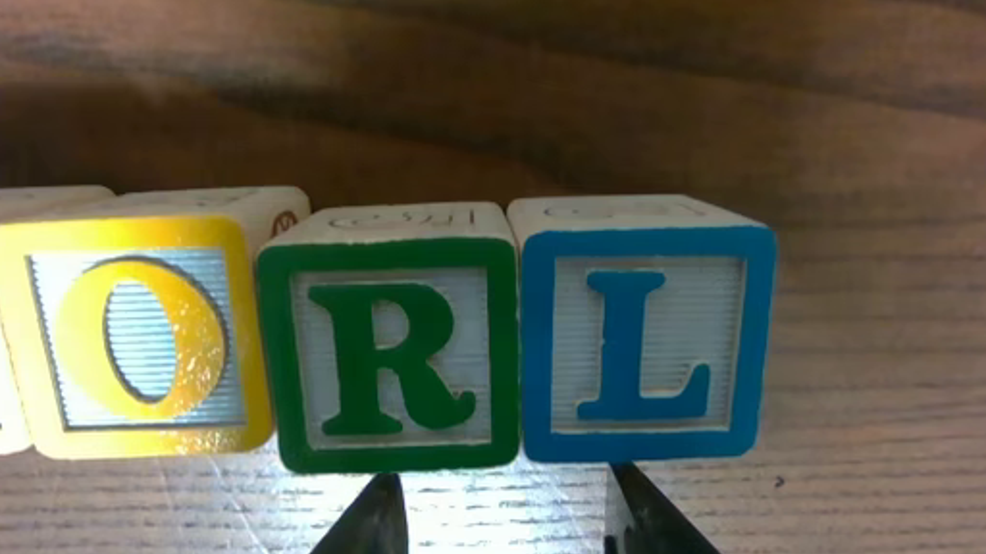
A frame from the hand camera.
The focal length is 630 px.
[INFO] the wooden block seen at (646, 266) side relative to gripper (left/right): right
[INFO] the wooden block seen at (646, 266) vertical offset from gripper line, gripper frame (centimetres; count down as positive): -4.4
